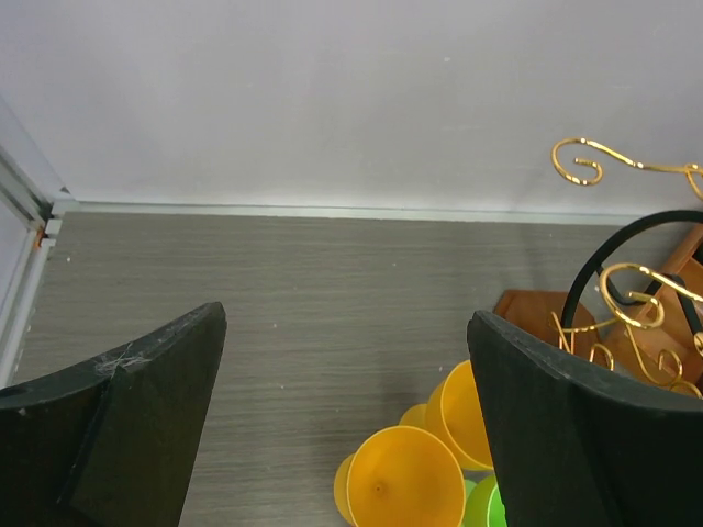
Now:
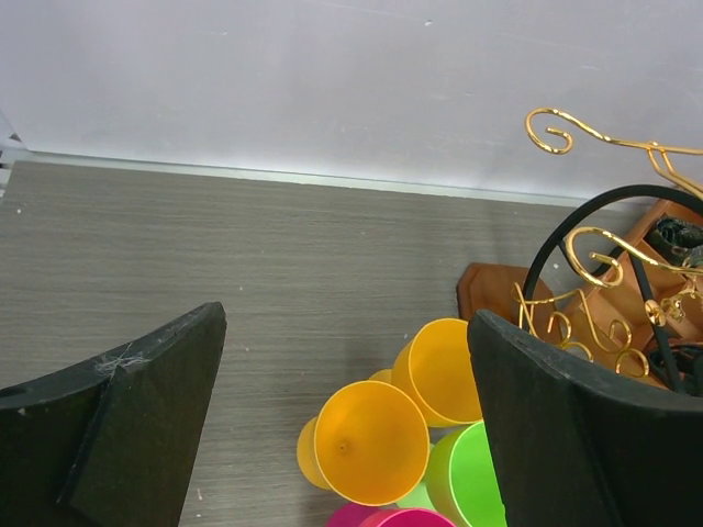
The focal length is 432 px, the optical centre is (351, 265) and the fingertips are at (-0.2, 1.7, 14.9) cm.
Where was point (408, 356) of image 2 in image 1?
[441, 396]
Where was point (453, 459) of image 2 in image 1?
[491, 504]
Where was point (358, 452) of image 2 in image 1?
[394, 494]
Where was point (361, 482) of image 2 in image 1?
out of view
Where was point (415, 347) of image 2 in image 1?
[449, 385]
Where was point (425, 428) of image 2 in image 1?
[459, 471]
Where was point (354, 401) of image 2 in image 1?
[387, 445]
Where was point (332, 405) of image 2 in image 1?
[366, 447]
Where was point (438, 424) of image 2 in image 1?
[473, 467]
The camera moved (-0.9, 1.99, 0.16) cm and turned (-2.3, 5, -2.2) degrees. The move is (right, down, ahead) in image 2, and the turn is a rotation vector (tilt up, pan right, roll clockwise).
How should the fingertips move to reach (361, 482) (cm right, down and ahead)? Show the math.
Match in image 1: out of view, so can't triangulate
Estimated depth ≈ 31.6 cm
Right of the camera ≈ 0.8 cm
Down from the camera ≈ 16.1 cm
Offset = (right, down, depth) − fingertips = (0.8, 16.1, 31.6) − (-0.2, 1.7, 14.9) = (1.0, 14.4, 16.7) cm
Would closing now pinch that exact spot? no
